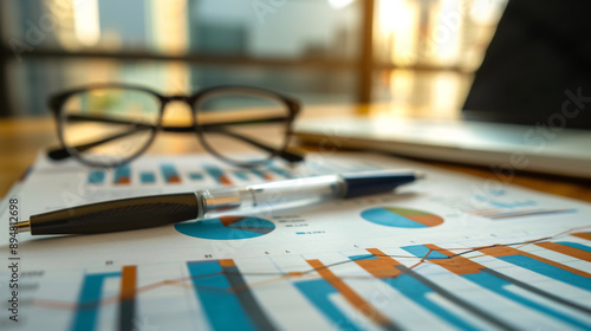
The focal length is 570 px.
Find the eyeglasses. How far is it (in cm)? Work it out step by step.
Location: (143, 112)
Edge pixels: (58, 122), (292, 122)
Size in pixels = 292 − 58 = 234 px
Physical size ≈ 13.6 cm
Distance from the camera = focal length × physical size / size in pixels = 570 × 13.6 / 234 = 33.1 cm
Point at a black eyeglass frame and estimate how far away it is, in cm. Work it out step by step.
Location: (194, 128)
Edge pixels: (57, 121), (291, 125)
Size in pixels = √((291 − 57)² + (125 − 121)²) = 234 px
Physical size ≈ 12.1 cm
Distance from the camera = focal length × physical size / size in pixels = 570 × 12.1 / 234 = 29.5 cm
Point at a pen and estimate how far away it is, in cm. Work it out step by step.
Location: (212, 202)
Edge pixels: (17, 227), (421, 177)
Size in pixels = √((421 − 17)² + (227 − 177)²) = 407 px
Physical size ≈ 13.7 cm
Distance from the camera = focal length × physical size / size in pixels = 570 × 13.7 / 407 = 19.2 cm
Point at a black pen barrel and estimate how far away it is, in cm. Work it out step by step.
Location: (117, 215)
Edge pixels: (30, 225), (197, 205)
Size in pixels = √((197 − 30)² + (225 − 205)²) = 168 px
Physical size ≈ 5.3 cm
Distance from the camera = focal length × physical size / size in pixels = 570 × 5.3 / 168 = 18.0 cm
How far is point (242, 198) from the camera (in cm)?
20.2
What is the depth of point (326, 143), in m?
0.36
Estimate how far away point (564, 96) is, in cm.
31.7
